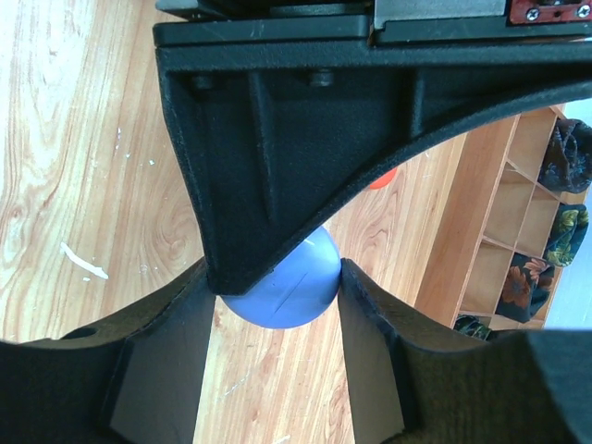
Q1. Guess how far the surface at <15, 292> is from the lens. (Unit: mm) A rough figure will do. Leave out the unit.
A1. 201

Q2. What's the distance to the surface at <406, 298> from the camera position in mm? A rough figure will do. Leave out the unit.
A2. 408

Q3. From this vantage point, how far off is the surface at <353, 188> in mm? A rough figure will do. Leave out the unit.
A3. 98

